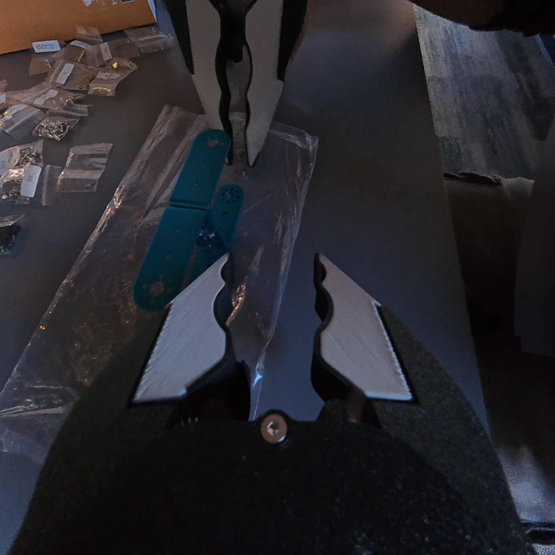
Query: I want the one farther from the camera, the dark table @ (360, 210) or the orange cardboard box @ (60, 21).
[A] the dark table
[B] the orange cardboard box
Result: B
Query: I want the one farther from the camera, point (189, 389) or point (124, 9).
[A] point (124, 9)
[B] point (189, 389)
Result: A
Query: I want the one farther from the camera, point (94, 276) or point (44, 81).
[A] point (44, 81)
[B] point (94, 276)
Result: A
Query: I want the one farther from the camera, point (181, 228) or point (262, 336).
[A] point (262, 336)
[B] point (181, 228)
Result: A
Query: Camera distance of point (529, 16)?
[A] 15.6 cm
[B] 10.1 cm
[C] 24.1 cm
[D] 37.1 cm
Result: C
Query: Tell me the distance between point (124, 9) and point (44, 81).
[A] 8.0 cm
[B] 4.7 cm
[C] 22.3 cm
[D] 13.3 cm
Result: D
